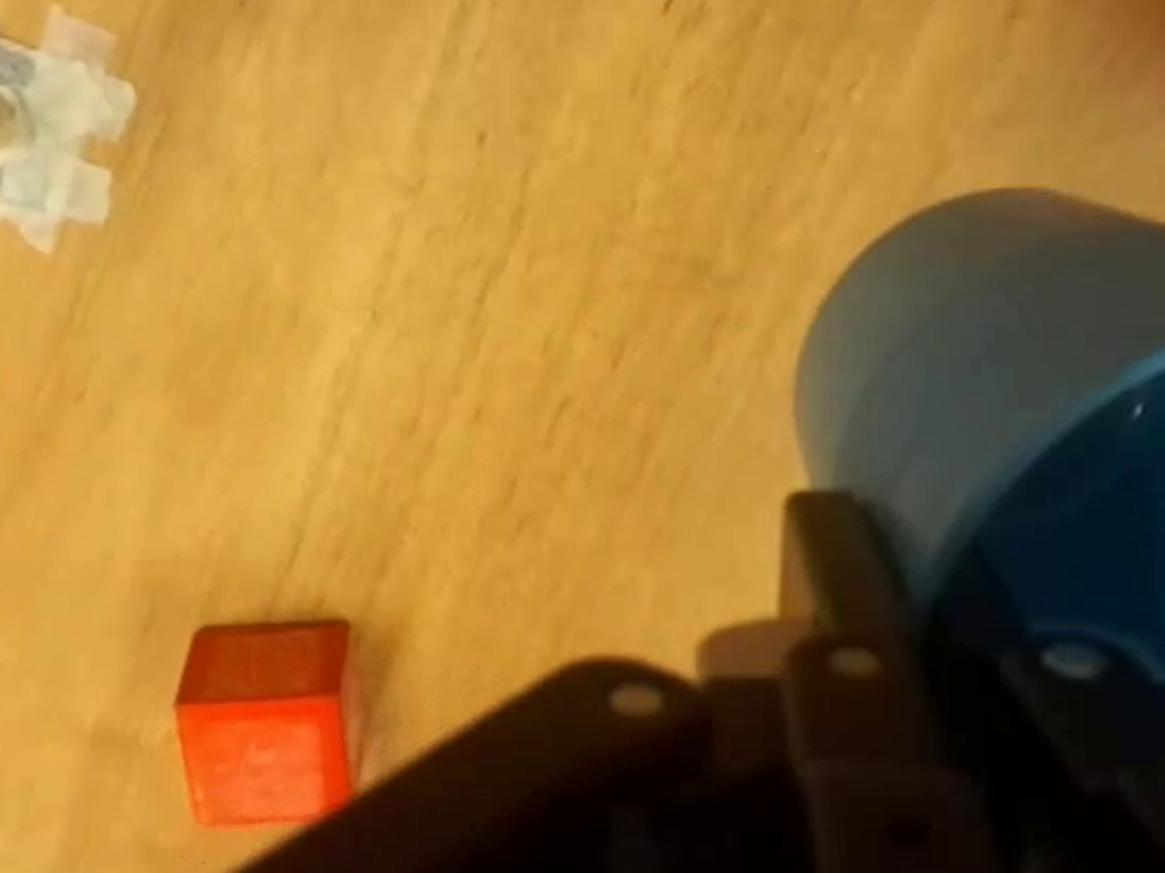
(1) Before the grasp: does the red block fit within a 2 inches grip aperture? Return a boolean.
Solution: true
